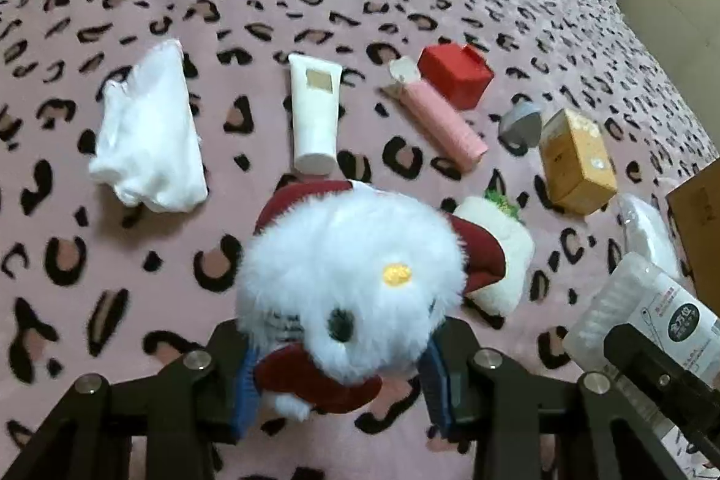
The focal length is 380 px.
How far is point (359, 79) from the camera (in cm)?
31.0
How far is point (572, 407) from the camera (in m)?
0.059
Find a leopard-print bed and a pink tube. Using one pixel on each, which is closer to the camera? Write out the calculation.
Leopard-print bed: at (48, 271), depth ≈ 17.6 cm
Pink tube: at (442, 121), depth ≈ 27.5 cm
Compare the depths: 17.6 < 27.5
Answer: leopard-print bed
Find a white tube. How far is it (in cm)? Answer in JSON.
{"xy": [315, 115], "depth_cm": 25.4}
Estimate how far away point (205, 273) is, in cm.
20.6
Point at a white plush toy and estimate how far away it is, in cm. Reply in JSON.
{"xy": [348, 289], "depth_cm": 7.3}
